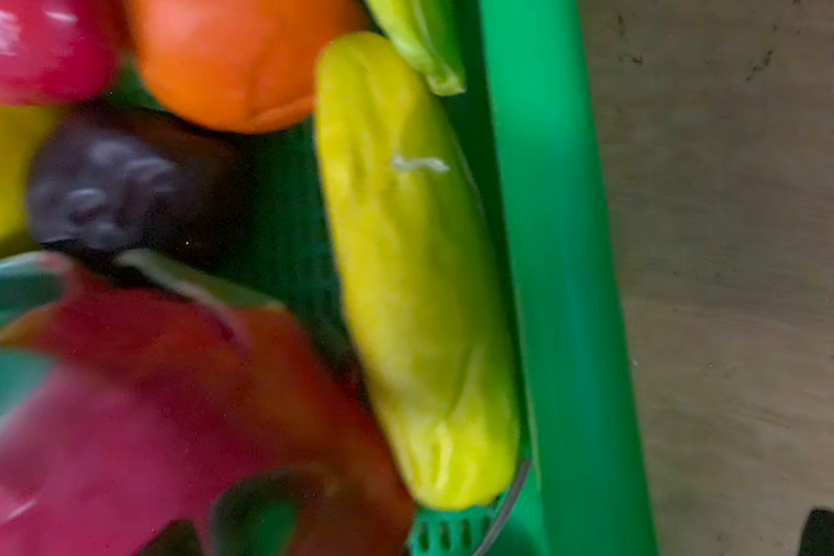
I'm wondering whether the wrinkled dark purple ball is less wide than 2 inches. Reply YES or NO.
YES

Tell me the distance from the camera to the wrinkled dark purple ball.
6.6 inches

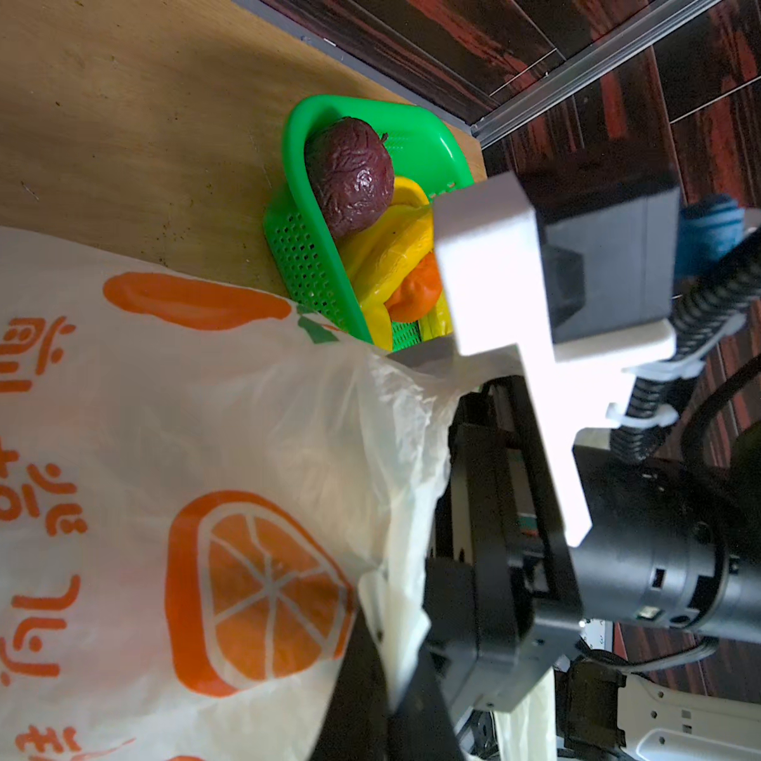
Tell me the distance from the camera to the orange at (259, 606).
4.0 inches

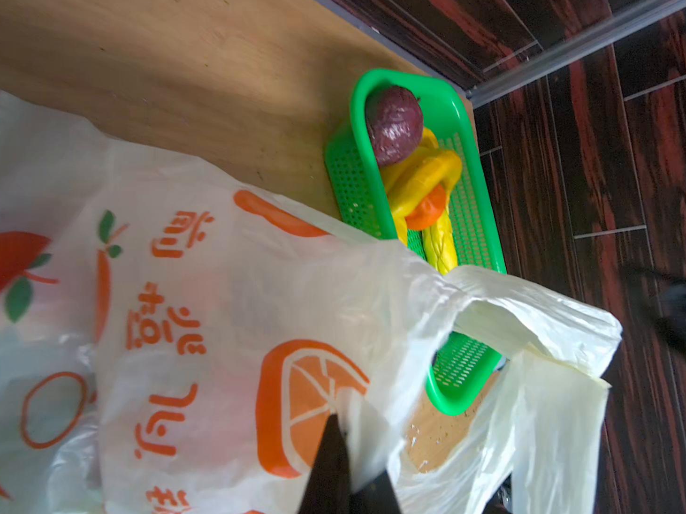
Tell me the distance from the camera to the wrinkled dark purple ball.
12.4 inches

